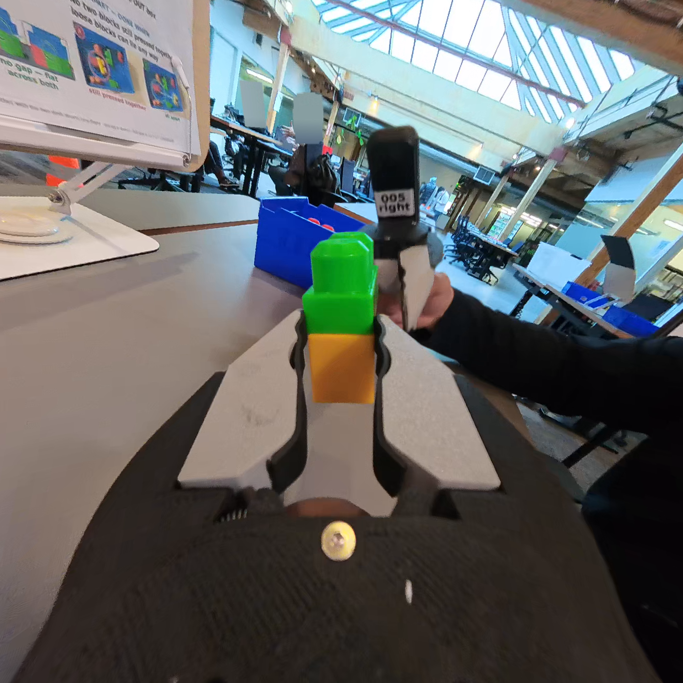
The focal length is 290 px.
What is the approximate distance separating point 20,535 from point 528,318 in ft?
16.830

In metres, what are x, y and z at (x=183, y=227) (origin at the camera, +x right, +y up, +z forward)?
(-0.271, 0.194, 0.490)

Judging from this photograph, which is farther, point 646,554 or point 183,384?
point 646,554

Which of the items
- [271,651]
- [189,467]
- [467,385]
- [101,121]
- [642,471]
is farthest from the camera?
[642,471]

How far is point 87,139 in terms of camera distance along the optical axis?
0.228 m

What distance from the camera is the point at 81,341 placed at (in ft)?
0.734

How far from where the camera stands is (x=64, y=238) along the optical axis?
315 millimetres

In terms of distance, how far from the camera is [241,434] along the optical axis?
0.073 m

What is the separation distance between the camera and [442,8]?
4.795 metres

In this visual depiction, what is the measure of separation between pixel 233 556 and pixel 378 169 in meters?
0.297

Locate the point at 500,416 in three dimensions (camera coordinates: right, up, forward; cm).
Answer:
(4.4, -2.0, 7.9)

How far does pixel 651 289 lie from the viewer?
429.9 centimetres

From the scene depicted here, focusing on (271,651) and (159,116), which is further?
(159,116)

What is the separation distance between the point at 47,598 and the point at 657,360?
569mm

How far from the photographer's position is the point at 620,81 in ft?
14.304

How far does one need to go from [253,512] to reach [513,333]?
0.424 m

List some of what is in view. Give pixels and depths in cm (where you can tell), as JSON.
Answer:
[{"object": "slanted glass roof", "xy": [480, 55]}, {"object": "small bridge", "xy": [342, 321], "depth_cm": 12.9}]

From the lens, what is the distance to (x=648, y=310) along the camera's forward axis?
287.3 cm
